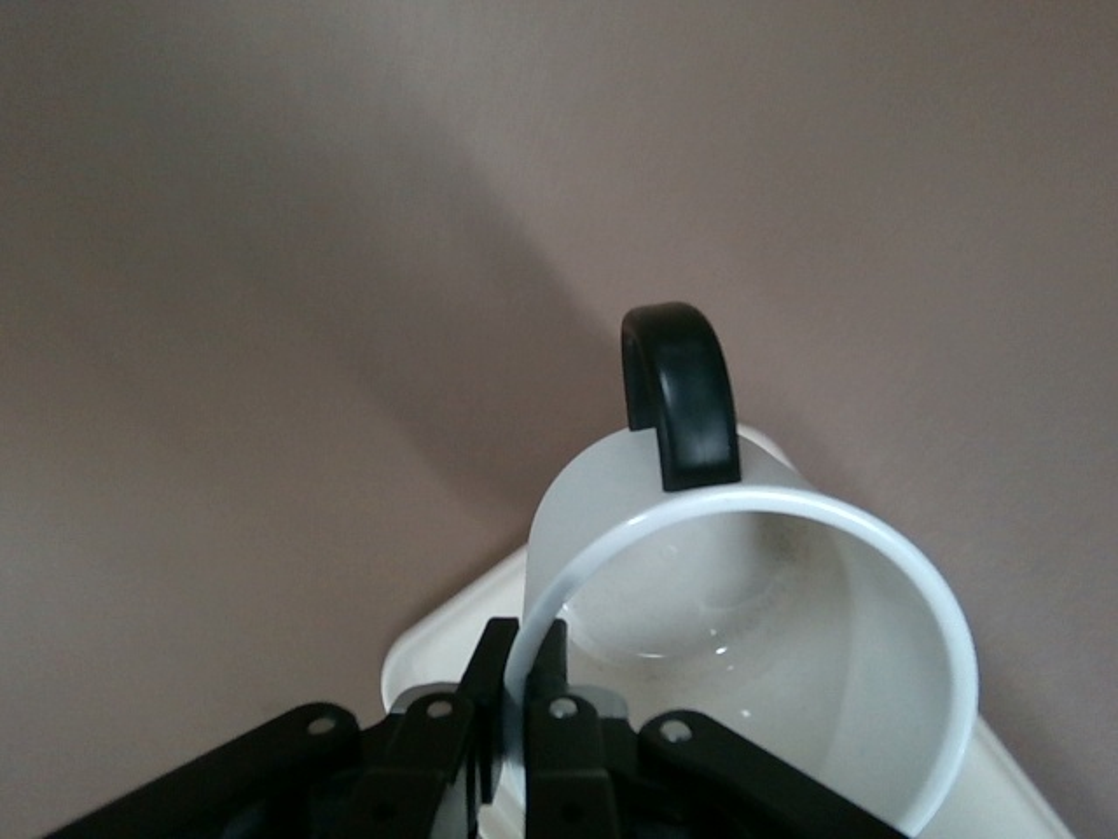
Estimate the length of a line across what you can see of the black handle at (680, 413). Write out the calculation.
Physical size ≈ 3.7 cm
Opposite edges: (665, 305), (691, 490)
Size in pixels = √((691 - 665)² + (490 - 305)²) = 187 px
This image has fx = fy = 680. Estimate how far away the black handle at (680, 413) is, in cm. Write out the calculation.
Depth = focal length × physical size / size in pixels = 680 × 3.7 / 187 = 13.5 cm
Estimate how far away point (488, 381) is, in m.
0.31
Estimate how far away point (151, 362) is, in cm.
32.4
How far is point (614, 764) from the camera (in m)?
0.11
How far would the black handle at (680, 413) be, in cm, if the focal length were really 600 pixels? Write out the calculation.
Depth = focal length × physical size / size in pixels = 600 × 3.7 / 187 = 11.9 cm
